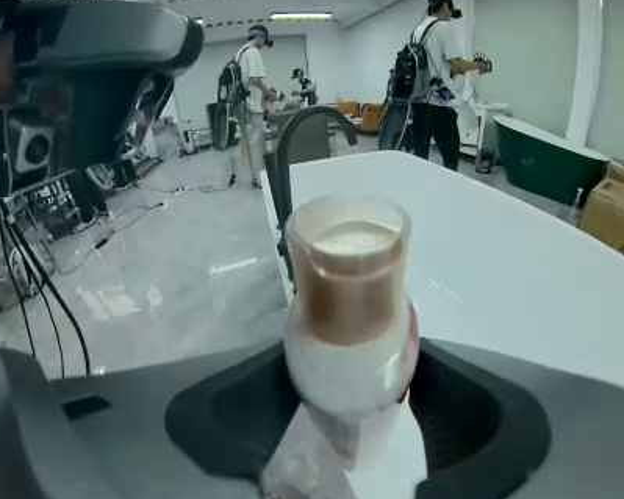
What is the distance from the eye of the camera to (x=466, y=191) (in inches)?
28.53

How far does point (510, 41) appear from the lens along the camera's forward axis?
1.583 metres

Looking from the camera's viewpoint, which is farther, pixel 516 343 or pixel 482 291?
pixel 482 291

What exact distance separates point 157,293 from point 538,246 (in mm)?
1892

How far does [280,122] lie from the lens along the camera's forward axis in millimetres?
1990

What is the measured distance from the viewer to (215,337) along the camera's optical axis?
111.3 cm

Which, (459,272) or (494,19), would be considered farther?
(494,19)

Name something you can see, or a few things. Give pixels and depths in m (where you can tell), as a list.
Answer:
- tub (554, 271): 0.441 m
- bottle (352, 332)

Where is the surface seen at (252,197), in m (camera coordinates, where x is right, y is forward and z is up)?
(-0.629, 2.426, 0.527)

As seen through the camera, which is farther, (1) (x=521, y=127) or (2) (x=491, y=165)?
(2) (x=491, y=165)

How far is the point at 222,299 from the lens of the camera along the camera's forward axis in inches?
51.75

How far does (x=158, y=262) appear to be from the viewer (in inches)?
66.45

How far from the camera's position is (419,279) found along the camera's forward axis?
100.6cm

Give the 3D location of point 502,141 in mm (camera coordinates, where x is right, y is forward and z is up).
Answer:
(1938, 1762, 1089)

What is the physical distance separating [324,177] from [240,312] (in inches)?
31.81

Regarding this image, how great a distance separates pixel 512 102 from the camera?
1967 mm

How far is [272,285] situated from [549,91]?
349.6cm

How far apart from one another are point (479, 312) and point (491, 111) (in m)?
2.676
